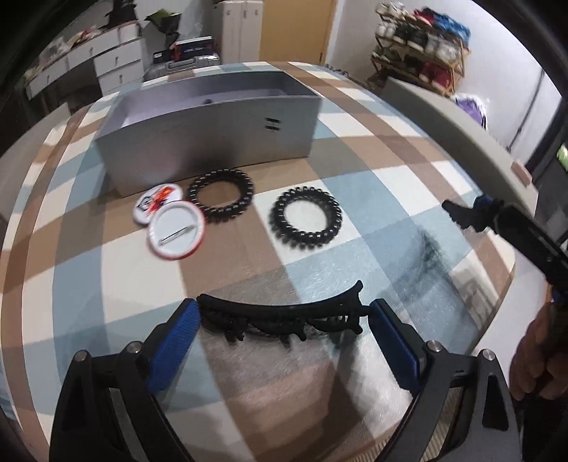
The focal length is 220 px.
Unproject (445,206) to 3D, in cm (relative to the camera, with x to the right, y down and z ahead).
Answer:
(13.6, -3.1, 14.6)

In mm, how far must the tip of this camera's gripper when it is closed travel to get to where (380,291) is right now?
65

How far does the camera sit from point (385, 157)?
0.725ft

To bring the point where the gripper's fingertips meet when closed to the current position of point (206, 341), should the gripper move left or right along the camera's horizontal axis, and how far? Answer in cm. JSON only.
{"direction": "left", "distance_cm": 4.3}

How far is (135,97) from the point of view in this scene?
0.147m

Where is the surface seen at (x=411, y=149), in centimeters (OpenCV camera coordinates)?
(17.8, -13.1, 24.9)

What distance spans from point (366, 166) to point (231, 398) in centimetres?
22.6

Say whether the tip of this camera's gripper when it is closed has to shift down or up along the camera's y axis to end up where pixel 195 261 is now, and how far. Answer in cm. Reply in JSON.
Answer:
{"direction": "up", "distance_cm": 2.3}

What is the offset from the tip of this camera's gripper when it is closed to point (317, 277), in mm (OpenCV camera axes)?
(21, -13, 5)

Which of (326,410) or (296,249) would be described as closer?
(326,410)

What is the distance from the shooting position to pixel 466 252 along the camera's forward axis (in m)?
0.163

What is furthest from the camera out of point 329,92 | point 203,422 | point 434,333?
point 329,92

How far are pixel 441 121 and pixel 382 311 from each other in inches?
16.16

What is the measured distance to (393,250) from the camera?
6.03 inches

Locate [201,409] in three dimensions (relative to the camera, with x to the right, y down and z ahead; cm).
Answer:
(-4.4, 8.9, 8.5)

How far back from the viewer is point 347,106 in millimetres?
295

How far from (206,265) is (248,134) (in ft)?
0.343

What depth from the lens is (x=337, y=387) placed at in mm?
100

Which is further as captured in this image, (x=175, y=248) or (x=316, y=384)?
(x=175, y=248)

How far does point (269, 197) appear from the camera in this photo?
0.165m

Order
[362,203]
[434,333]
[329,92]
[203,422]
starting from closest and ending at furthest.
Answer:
[203,422] < [434,333] < [362,203] < [329,92]

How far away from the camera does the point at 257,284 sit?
5.05 inches

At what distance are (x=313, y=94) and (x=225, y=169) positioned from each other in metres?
0.099

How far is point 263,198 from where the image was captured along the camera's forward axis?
0.539 feet

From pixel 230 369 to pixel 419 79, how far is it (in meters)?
1.585

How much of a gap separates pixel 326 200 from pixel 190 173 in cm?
11.3

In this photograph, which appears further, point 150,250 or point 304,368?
point 150,250
